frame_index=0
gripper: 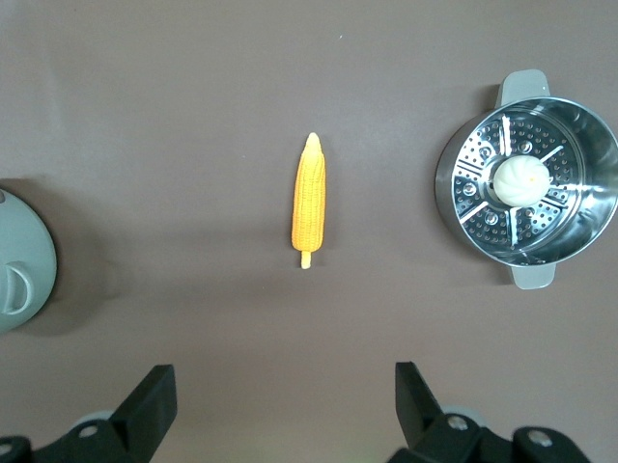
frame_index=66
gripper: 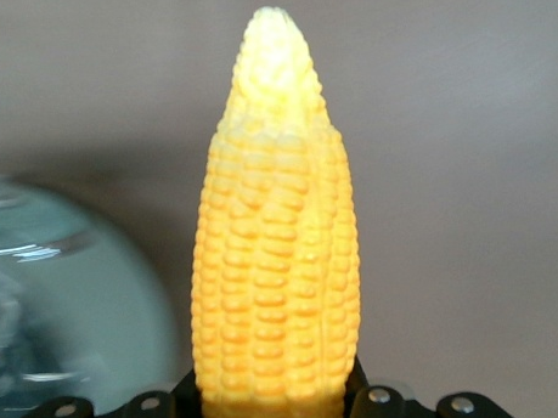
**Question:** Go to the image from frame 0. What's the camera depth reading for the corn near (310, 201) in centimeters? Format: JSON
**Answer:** {"answer_cm": 55.2}

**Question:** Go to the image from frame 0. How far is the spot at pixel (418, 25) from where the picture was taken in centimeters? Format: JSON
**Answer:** {"answer_cm": 55.5}

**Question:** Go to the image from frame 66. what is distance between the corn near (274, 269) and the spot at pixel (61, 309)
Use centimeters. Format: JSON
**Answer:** {"answer_cm": 21.5}

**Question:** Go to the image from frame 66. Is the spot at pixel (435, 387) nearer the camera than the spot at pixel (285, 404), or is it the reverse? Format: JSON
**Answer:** {"answer": "spot at pixel (285, 404)"}

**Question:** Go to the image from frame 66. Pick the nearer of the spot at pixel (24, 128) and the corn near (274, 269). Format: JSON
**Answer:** {"answer": "corn near (274, 269)"}

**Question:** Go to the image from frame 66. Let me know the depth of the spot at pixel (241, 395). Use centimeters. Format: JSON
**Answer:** {"answer_cm": 12.0}

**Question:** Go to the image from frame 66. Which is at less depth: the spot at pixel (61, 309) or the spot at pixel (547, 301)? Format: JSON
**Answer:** {"answer": "spot at pixel (61, 309)"}

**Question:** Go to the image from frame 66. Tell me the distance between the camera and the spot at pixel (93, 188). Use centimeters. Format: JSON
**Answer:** {"answer_cm": 38.4}

